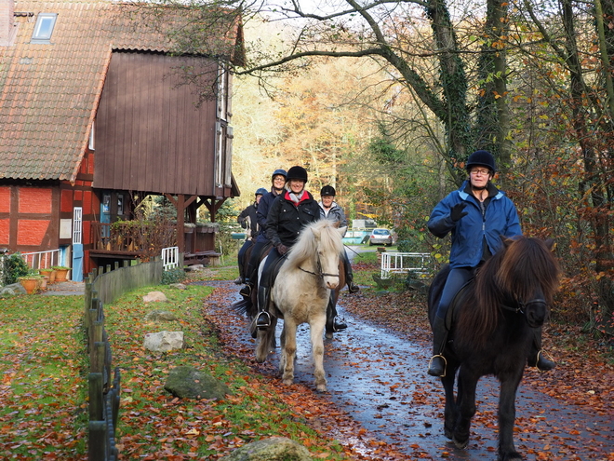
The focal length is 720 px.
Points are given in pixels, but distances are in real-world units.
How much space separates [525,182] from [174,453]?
922 cm

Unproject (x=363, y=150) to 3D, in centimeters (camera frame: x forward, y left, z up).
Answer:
(4366, -342, 487)

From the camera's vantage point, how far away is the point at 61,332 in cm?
1191

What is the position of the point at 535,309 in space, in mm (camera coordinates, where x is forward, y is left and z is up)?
(5441, -1732, -600)

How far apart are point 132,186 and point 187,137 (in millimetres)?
2954

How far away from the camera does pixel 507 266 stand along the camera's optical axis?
5.75 meters

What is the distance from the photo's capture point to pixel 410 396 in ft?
29.4

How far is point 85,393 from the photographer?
7.73m

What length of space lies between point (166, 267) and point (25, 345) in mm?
14745

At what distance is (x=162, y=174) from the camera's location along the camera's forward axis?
28.8 m

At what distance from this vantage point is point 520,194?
12.9m

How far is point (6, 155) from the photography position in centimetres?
2516

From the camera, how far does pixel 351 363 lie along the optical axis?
11062mm

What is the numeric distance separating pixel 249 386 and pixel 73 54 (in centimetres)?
2307

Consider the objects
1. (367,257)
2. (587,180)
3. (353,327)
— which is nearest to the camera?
(587,180)

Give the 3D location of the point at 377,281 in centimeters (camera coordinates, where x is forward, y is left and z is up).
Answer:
(2372, -232, -169)

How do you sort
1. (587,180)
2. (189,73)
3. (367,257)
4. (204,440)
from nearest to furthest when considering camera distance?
(204,440) < (587,180) < (189,73) < (367,257)

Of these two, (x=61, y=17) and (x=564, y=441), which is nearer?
(x=564, y=441)

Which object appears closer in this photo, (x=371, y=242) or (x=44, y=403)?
(x=44, y=403)

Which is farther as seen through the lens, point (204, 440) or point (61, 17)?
point (61, 17)

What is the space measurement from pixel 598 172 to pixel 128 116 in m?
21.4

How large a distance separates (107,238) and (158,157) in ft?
12.6

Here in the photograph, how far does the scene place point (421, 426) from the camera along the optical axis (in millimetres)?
7492
